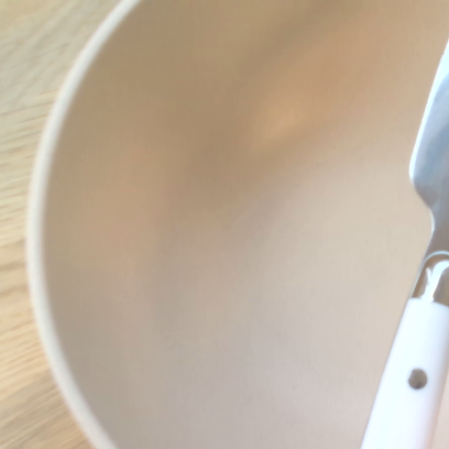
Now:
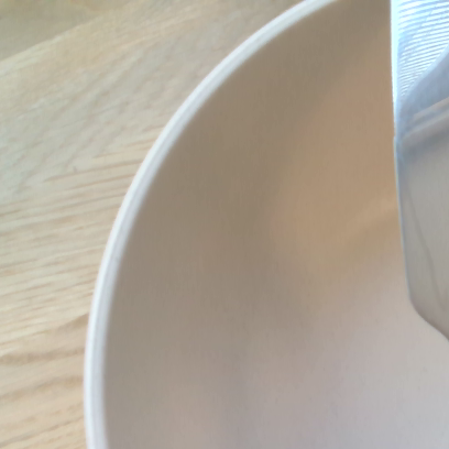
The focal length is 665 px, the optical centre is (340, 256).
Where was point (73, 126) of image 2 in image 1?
[19, 67]
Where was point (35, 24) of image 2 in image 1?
out of view
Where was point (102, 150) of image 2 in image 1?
[46, 88]
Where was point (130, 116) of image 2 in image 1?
[70, 57]
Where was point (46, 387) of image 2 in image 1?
[8, 294]
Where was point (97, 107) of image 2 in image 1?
[40, 50]
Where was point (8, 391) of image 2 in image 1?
out of view
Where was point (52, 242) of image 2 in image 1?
[6, 170]
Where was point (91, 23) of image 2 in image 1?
out of view
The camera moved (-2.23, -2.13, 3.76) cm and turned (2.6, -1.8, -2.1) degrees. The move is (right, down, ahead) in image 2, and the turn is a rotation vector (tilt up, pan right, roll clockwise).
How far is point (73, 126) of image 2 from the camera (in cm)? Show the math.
In image 1: (19, 67)
Lens distortion: small
Without the rotation = (19, 67) rotated by (-2.6, 1.8, 2.1) degrees = (54, 91)
Disparity in y = 91 − 126 = -35 px
Pixels from centre = 91 − 256 = -165 px
Depth = (focal length × move down − pixels from centre × move ahead) ÷ disparity = (665 × (-2.13) − (-165) × 3.76) ÷ (-35) = (-1416.45 − (-620.4)) ÷ (-35) = -796.05 ÷ (-35) = 22.7 cm
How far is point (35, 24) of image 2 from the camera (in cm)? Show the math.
In image 1: out of view, so can't triangulate
Depth by eye ≈ 24.0 cm
